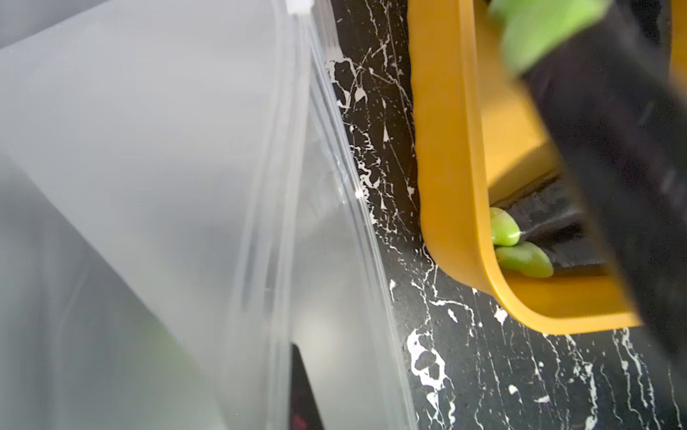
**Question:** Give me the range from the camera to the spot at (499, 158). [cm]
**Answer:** 27.2

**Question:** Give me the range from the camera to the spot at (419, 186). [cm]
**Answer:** 23.9

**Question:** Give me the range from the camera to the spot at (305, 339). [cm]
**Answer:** 21.1

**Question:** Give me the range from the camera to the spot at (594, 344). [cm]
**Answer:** 32.4

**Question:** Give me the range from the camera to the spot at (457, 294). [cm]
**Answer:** 26.5

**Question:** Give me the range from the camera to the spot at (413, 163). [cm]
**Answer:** 24.6

